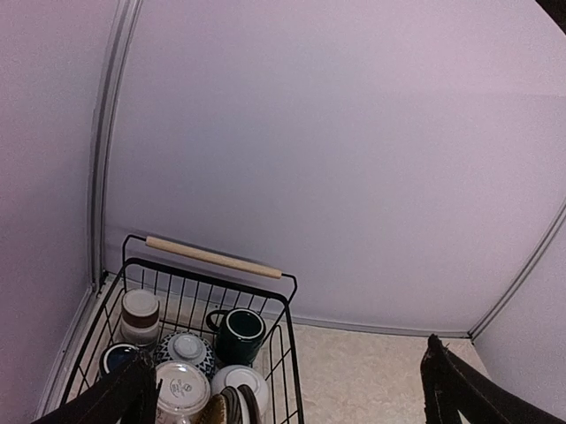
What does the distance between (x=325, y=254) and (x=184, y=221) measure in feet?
0.996

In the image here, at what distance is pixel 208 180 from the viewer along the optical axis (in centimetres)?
55.6

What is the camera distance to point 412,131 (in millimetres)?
547

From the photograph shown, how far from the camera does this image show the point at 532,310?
29.00 inches

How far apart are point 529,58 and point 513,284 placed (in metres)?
0.713

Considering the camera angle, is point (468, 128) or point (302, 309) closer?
point (468, 128)

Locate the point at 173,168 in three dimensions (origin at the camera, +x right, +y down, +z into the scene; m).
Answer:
(-0.198, -0.080, 0.536)

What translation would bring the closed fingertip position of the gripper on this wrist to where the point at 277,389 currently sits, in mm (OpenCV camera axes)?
(-15, 297, 456)

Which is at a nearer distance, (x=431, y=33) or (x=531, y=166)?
(x=431, y=33)

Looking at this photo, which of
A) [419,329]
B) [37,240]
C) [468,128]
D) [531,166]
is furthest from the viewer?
[419,329]

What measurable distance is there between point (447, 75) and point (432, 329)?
2.476 ft

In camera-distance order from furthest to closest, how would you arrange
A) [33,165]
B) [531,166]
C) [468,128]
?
[531,166]
[468,128]
[33,165]

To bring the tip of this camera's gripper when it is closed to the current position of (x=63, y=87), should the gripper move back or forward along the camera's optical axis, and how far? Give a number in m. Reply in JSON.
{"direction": "forward", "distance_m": 0.206}

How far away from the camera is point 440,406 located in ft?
0.254

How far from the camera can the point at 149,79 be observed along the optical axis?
0.452 metres

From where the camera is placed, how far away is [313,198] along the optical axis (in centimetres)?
59.8

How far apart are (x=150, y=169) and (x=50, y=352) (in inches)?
14.86

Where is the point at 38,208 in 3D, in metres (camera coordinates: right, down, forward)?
(-0.320, -0.006, 0.320)

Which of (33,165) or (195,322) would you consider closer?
(33,165)

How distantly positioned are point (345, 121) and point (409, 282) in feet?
1.503

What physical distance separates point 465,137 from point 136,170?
0.653 m

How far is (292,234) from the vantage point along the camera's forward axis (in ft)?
2.081

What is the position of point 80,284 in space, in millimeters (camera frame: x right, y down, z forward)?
(-411, 146, 526)

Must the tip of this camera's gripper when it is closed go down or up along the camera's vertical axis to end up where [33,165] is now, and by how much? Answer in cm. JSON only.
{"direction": "up", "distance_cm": 10.6}

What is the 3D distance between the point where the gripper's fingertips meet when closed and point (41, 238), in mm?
418

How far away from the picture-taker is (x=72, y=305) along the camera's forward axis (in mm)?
487

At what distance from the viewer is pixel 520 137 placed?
571 millimetres
